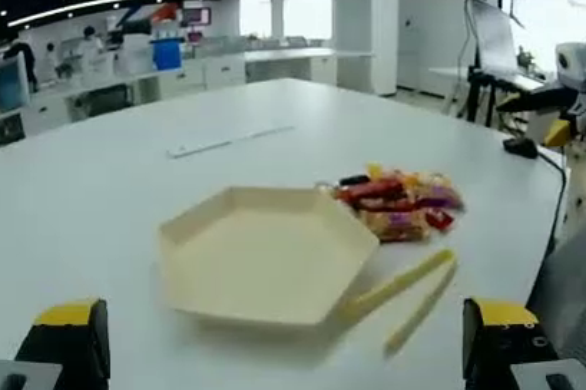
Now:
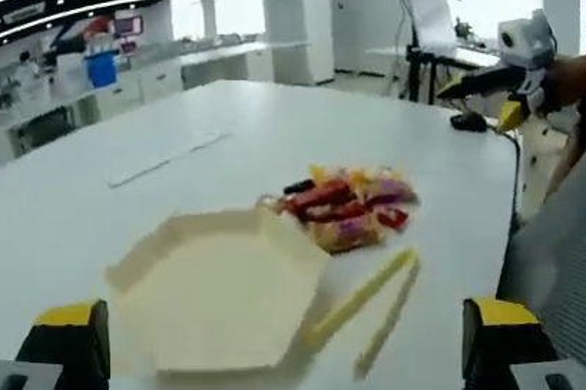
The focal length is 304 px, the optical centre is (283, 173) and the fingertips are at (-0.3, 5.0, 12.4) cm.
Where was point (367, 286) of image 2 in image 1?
[407, 275]
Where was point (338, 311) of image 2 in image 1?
[378, 292]
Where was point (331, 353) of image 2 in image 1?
[365, 330]
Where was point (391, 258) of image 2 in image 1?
[432, 255]
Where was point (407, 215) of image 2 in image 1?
[453, 220]
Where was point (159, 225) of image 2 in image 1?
[218, 192]
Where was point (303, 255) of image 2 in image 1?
[352, 237]
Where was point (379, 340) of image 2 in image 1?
[411, 326]
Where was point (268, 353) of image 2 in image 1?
[309, 313]
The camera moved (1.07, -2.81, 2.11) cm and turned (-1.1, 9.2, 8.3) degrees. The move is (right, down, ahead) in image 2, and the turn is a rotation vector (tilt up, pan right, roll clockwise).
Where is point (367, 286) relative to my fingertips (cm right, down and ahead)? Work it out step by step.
Same point in image 1: (407, 275)
Lens distortion: noticeable, but triangulation still works here
Corrected for the turn = (407, 275) rotated by (1.1, -9.2, -8.3) degrees = (365, 249)
Disparity in y = 249 - 286 = -37 px
Pixels from centre = 249 - 173 = 76 px
Depth = (focal length * move down - pixels from centre * move ahead) / disparity = (304 * (-2.81) - 76 * 2.11) / (-37) = (-854.24 - 160.36) / (-37) = -1014.6 / (-37) = 27.4 cm
Right of the camera ≈ 8.2 cm
Down from the camera ≈ 10.9 cm
Offset = (right, down, depth) - fingertips = (8.2, 10.9, 27.4) - (-0.3, 5.0, 12.4) = (8.5, 5.9, 15.0) cm
Would the fingertips close on that exact spot? no
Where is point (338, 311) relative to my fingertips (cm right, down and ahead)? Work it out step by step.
Same point in image 1: (378, 292)
Lens distortion: too large to triangulate
Estimated depth ≈ 24.3 cm
Right of the camera ≈ 4.9 cm
Down from the camera ≈ 12.1 cm
Offset = (right, down, depth) - fingertips = (4.9, 12.1, 24.3) - (-0.3, 5.0, 12.4) = (5.2, 7.1, 11.9) cm
Would the fingertips close on that exact spot? no
